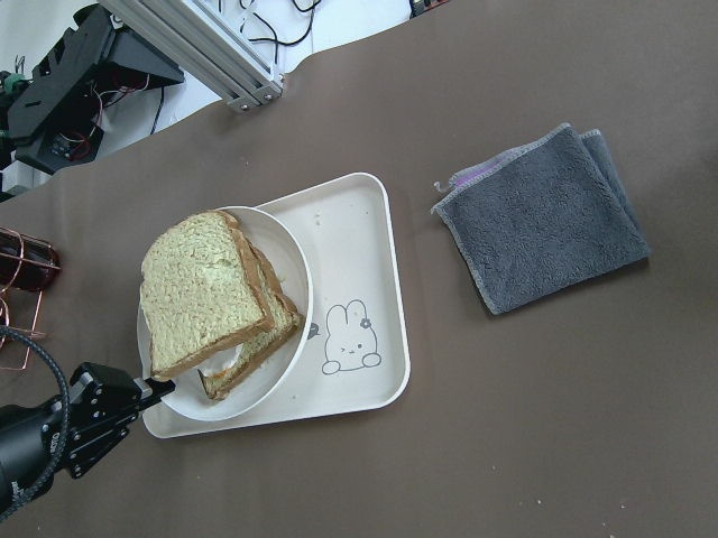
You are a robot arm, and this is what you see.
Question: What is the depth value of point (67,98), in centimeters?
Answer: 78.5 cm

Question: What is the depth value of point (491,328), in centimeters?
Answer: 41.6 cm

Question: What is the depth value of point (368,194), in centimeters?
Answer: 49.9 cm

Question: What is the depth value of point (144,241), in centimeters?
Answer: 63.4 cm

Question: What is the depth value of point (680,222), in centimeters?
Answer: 37.3 cm

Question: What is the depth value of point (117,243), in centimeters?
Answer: 65.7 cm

